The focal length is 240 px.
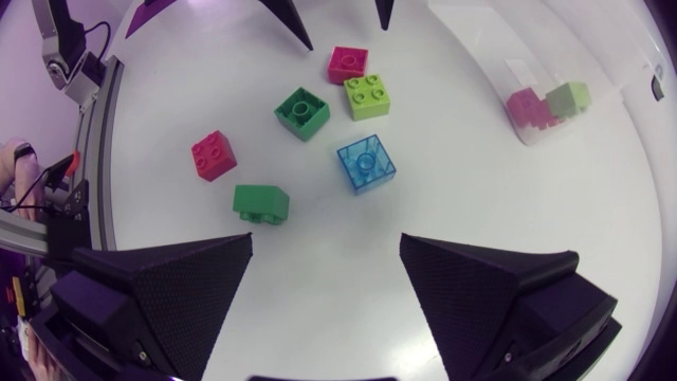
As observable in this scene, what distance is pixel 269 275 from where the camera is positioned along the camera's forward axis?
0.170m

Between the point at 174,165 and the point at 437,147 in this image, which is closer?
the point at 437,147

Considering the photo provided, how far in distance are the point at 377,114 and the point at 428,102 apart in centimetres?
5.3

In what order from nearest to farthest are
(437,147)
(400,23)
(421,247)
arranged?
(421,247) < (437,147) < (400,23)

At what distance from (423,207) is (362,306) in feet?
0.285

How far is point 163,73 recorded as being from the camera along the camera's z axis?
0.866ft

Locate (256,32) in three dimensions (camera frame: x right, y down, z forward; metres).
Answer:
(-0.093, -0.187, 0.257)

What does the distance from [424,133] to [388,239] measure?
93 mm

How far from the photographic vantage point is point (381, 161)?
165 millimetres

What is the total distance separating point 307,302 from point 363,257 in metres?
0.054

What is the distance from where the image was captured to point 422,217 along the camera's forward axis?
0.561 feet

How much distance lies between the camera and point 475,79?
203mm

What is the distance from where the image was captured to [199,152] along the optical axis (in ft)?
0.614

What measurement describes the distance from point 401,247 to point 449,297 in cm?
4.2

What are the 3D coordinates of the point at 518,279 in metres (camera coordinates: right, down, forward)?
(0.041, 0.022, 0.036)

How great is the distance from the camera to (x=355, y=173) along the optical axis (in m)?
0.166

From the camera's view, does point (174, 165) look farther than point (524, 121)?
Yes

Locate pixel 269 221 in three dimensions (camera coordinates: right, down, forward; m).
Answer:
(-0.041, 0.030, 0.162)

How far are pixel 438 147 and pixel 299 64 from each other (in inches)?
6.25

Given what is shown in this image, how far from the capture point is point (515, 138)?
0.180 metres

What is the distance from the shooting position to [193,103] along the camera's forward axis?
0.233m

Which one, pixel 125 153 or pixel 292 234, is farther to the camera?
pixel 125 153

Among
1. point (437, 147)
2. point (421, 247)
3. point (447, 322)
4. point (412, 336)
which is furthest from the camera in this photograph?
point (437, 147)
